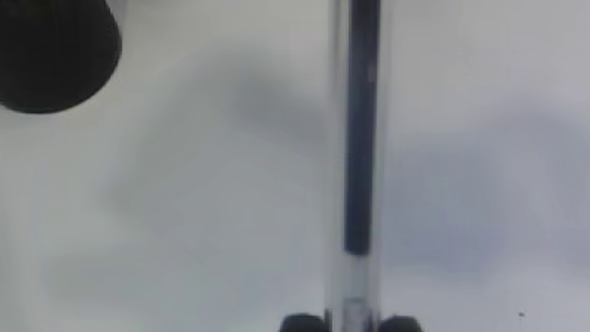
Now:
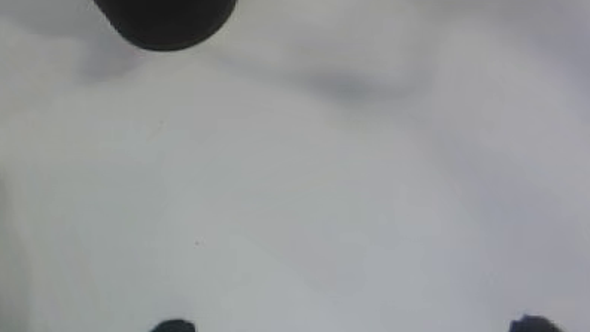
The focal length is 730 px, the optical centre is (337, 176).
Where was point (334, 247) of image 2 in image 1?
[209, 321]
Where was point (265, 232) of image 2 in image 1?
[137, 306]
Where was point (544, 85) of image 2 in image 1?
[422, 157]
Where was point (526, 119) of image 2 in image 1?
[404, 191]
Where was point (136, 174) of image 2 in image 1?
out of view
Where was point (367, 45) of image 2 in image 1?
[250, 113]
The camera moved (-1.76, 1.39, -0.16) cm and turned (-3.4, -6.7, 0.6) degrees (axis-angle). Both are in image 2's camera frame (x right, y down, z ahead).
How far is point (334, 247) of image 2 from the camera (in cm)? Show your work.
In image 1: (209, 321)
Lens distortion: small
Without the rotation = (209, 321) rotated by (3.4, 6.7, -0.6) degrees = (298, 276)
Disparity in x = 298 - 334 = -36 px
Pixels from centre = 298 - 337 = -39 px
Depth = (focal length * move right - pixels from centre * move ahead) / disparity = (730 * (-1.76) - (-39) * (-0.16)) / (-36) = (-1284.8 - 6.24) / (-36) = -1291.04 / (-36) = 35.9 cm
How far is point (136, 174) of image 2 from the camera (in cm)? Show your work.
In image 1: out of view, so can't triangulate
Depth by eye ≈ 39.1 cm
